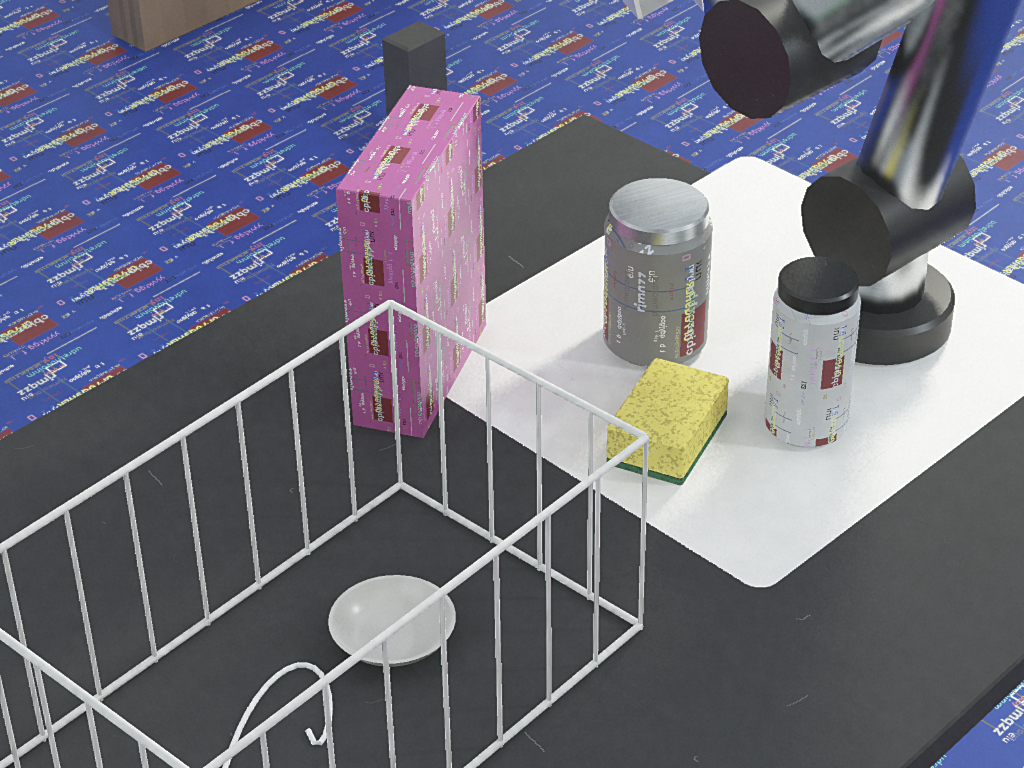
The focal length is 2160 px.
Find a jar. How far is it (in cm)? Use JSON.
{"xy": [812, 351], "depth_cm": 160.4}
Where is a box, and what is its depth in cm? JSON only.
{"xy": [413, 254], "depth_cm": 157.7}
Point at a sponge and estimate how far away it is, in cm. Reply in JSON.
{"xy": [670, 419], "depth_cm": 163.6}
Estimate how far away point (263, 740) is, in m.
1.210
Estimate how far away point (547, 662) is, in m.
1.429
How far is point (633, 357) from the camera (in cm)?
174.3
